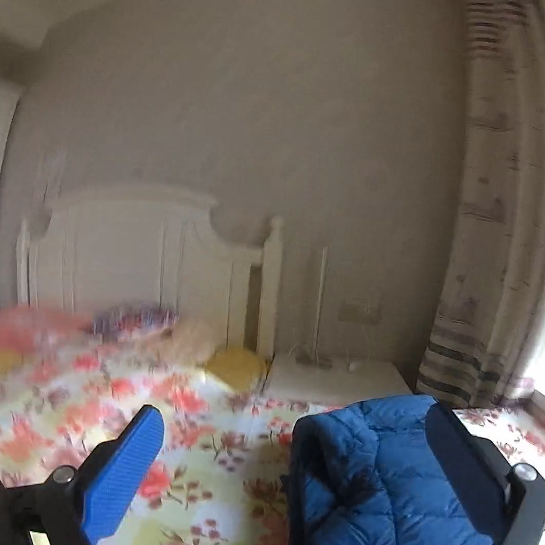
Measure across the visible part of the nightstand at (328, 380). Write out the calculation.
Physical size ≈ 52.1 cm
Opposite edges: (268, 376), (407, 386)
Size in the image = √((407 − 268)² + (386 − 376)²) = 139 px
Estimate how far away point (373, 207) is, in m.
1.22
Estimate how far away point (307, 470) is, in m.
0.32
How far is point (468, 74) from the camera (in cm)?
96.2
